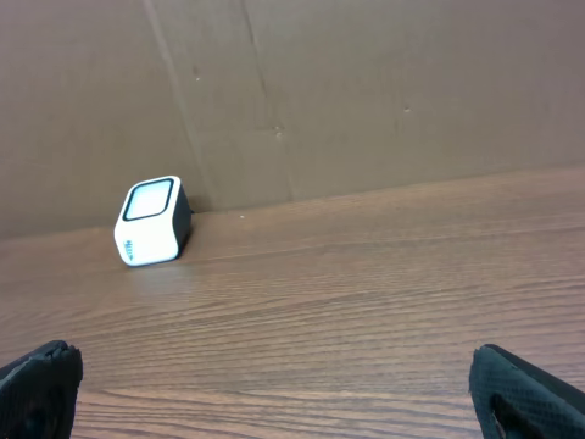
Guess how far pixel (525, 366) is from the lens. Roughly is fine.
0.08m.
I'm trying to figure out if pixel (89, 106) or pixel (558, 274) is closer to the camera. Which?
Pixel (558, 274).
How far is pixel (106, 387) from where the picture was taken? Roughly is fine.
0.36m.
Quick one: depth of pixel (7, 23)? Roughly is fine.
0.62m.
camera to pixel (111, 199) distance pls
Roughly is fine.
0.74m.
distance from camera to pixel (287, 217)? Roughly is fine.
0.61m.
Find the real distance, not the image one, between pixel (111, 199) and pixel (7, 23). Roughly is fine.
0.32m.
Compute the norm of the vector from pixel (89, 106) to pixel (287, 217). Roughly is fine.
0.39m.
